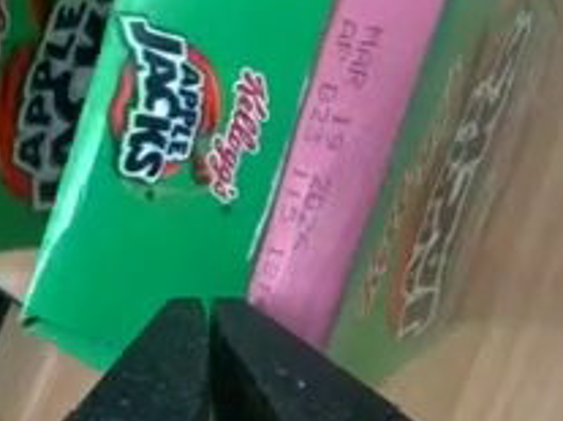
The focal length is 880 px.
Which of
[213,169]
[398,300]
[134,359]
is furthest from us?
[398,300]

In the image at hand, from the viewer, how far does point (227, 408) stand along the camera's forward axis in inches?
3.62

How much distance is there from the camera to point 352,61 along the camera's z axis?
0.328 feet

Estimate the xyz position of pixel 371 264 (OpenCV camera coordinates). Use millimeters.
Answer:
(10, 7, 111)

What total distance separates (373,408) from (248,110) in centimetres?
4.0

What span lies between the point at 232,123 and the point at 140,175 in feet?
0.05

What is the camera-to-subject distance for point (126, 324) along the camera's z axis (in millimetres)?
112

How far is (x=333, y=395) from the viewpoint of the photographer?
0.263 feet

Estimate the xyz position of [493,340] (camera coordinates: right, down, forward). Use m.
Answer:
(0.048, 0.030, 0.216)

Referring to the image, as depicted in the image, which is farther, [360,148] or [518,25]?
[518,25]

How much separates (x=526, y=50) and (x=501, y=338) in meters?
0.08

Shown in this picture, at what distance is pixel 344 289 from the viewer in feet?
0.34

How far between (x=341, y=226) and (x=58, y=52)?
0.08m

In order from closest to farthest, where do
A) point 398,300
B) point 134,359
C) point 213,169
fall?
point 134,359 < point 213,169 < point 398,300

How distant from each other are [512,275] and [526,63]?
0.203 feet

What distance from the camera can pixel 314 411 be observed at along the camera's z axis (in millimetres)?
77

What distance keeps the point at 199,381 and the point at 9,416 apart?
25.6cm

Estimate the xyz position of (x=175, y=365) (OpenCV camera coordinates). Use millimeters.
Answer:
(-10, 15, 85)

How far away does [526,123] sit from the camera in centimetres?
20.3

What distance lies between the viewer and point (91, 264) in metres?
0.11

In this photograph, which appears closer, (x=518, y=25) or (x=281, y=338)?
(x=281, y=338)

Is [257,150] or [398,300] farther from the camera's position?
[398,300]

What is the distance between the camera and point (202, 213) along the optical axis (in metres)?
0.11
